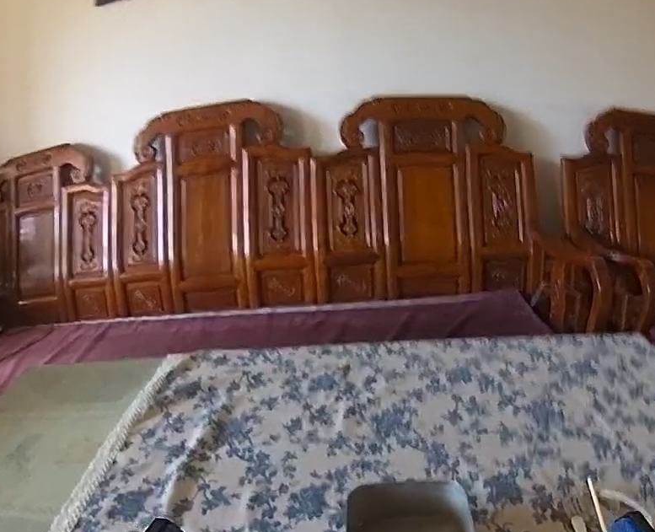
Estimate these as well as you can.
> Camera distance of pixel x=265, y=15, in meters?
1.611 meters
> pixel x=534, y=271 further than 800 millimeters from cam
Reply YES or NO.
YES
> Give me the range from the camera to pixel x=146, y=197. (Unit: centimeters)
171.0 centimeters
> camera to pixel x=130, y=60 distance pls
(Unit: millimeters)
1675 millimeters
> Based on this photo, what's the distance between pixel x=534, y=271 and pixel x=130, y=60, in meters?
1.563 meters
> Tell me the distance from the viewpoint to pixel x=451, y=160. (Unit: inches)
62.9 inches
